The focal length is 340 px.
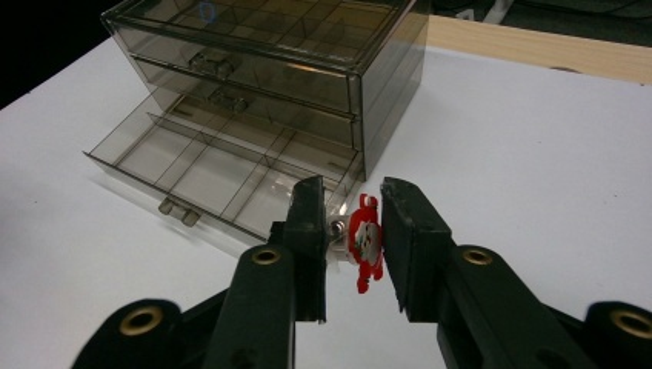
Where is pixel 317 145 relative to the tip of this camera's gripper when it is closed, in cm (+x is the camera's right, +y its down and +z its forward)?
(-1.6, -4.1, 18.2)

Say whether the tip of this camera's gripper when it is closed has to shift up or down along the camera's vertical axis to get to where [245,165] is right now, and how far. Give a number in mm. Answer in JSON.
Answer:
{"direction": "up", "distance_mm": 23}

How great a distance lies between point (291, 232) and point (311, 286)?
0.045ft

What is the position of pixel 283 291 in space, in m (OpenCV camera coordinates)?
(-0.007, 0.019, 0.060)

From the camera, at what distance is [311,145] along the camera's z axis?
11.62 inches

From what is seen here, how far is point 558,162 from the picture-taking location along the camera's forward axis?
256 mm

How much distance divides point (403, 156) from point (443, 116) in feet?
0.193

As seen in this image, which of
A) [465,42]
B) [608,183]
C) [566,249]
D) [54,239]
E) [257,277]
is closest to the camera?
[257,277]

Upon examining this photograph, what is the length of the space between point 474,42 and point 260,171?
29.4 centimetres

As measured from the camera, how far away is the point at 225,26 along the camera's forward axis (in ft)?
0.961

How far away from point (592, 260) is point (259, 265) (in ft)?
0.773

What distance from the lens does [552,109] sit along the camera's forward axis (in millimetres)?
286

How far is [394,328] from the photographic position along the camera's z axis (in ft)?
0.665

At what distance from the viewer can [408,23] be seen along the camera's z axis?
0.748 ft

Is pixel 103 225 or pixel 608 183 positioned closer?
pixel 608 183

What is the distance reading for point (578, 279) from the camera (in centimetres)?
20.6

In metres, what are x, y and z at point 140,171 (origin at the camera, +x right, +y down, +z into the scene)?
(-0.169, -0.012, 0.305)

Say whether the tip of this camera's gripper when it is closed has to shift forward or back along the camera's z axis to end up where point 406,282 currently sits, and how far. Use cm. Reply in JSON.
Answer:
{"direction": "back", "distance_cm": 3.5}

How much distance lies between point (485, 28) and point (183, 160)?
14.80 inches

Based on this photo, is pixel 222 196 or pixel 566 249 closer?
pixel 566 249

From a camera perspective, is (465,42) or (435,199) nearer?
(435,199)

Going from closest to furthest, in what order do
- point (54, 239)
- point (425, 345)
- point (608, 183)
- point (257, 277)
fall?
point (257, 277) → point (425, 345) → point (608, 183) → point (54, 239)

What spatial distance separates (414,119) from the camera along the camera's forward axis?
0.300 m

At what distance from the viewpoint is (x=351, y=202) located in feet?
0.844

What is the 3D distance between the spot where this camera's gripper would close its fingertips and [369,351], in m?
0.127

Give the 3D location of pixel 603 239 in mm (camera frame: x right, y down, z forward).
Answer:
(183, 36, 218)
